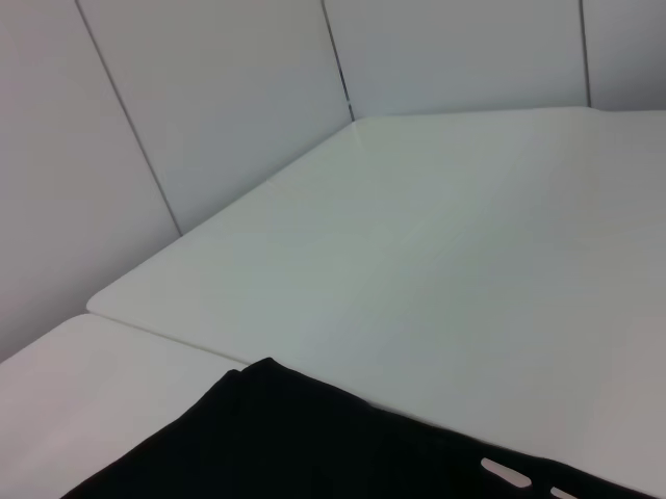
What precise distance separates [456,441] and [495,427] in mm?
28

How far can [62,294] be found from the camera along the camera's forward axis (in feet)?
2.62

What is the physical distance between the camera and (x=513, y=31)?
2.845 ft

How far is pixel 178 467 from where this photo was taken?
18.27 inches

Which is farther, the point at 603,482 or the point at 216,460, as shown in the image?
the point at 216,460

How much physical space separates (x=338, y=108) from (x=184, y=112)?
30.6cm

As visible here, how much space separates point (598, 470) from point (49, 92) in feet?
2.27

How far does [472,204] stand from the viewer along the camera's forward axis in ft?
2.34

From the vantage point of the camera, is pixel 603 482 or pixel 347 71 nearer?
pixel 603 482

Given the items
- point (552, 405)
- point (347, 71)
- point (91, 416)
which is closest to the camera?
point (552, 405)

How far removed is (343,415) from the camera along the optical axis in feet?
1.51

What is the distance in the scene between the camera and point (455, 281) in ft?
1.91

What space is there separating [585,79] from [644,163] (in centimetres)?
21.4

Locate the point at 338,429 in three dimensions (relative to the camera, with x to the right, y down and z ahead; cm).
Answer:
(0.0, 12.7, 44.9)

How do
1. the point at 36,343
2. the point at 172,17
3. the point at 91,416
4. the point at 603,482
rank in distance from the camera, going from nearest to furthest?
the point at 603,482 < the point at 91,416 < the point at 36,343 < the point at 172,17

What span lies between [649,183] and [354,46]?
0.55 m

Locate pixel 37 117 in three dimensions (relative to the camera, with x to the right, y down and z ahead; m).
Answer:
(-0.351, -0.155, 0.741)

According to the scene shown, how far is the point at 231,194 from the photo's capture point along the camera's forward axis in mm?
957

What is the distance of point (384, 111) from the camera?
107.1 centimetres

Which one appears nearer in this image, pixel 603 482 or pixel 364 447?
pixel 603 482

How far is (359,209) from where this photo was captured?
0.79 m

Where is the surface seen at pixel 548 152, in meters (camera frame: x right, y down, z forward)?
(0.256, -0.121, 0.774)

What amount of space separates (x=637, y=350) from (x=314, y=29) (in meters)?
0.75
